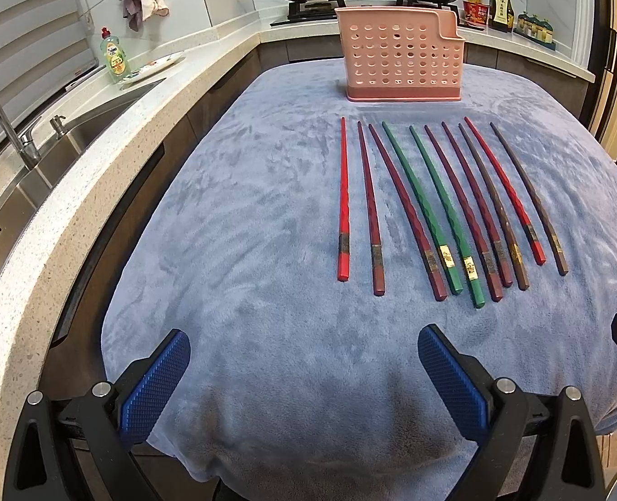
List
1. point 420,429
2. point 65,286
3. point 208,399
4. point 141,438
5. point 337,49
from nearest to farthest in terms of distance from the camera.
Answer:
point 141,438 < point 420,429 < point 208,399 < point 65,286 < point 337,49

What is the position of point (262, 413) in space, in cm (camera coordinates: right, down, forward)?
(-2.8, 10.0, 14.8)

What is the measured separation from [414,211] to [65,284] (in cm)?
31.8

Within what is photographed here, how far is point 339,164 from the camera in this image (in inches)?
10.94

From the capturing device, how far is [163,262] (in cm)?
23.4

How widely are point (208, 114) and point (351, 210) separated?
398 millimetres

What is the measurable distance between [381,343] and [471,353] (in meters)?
0.061

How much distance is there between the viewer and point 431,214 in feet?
0.704

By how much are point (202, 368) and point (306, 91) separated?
431mm

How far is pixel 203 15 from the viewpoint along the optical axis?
59.7 cm

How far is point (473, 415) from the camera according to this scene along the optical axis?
0.204ft

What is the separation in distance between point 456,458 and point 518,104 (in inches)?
20.29

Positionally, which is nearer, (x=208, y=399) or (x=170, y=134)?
(x=208, y=399)

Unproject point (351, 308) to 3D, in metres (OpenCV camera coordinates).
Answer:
(0.029, 0.039, 0.184)

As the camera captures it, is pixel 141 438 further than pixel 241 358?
No

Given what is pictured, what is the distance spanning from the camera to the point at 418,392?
0.465 ft

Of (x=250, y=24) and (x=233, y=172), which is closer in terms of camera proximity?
(x=233, y=172)

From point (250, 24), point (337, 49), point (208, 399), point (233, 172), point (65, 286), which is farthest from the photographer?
point (250, 24)

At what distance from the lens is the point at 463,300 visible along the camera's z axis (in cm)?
17.2

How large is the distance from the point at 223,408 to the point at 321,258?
129mm

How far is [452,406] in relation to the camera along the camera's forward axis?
7.8cm

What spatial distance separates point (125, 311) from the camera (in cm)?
20.7

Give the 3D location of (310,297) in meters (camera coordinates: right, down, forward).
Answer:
(0.001, 0.032, 0.193)
